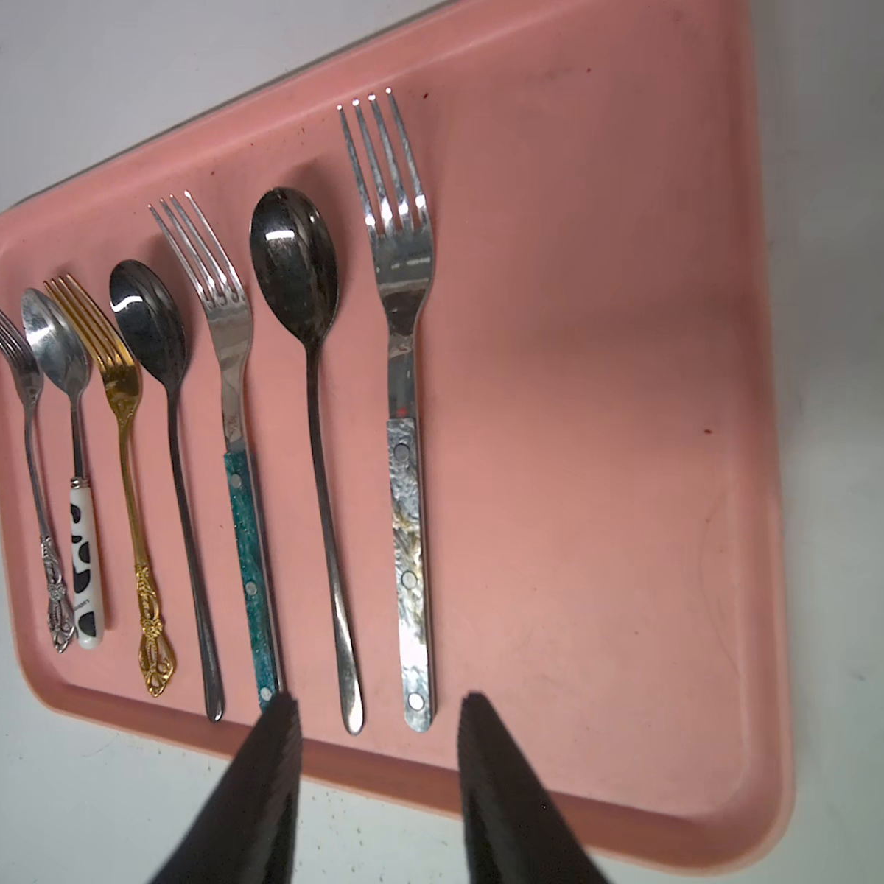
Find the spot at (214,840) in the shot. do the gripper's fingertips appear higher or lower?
higher

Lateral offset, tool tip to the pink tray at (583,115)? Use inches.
2.6 inches to the right

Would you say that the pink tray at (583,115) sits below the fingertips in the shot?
no

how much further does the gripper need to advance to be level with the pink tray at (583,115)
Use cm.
12.6 centimetres

